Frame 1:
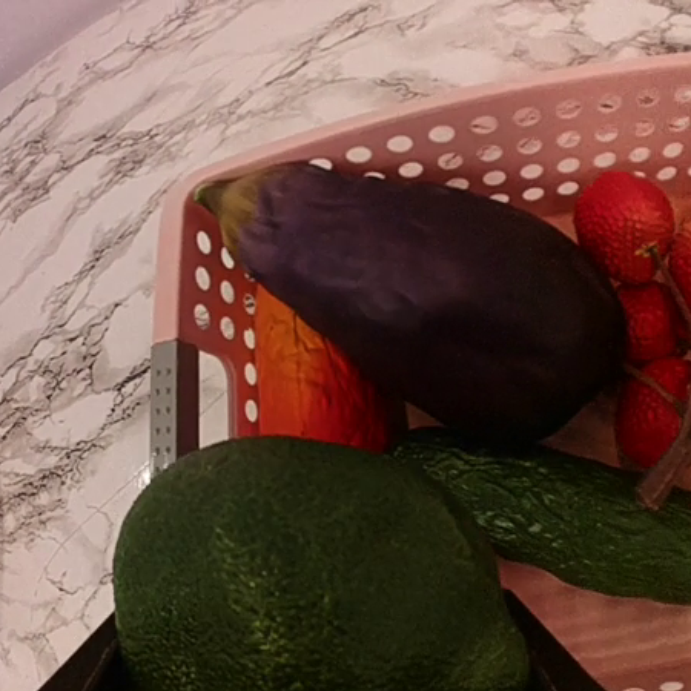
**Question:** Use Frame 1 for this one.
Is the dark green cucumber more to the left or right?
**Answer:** right

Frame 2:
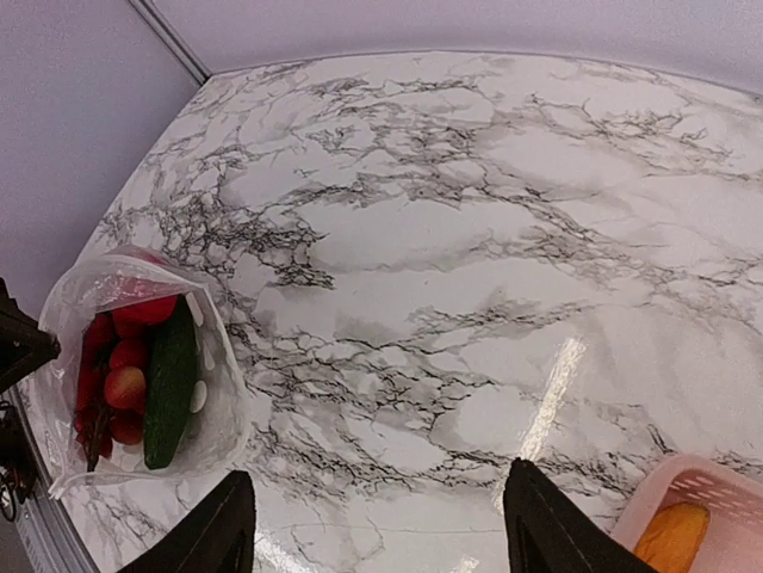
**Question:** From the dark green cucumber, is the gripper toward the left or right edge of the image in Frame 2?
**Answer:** right

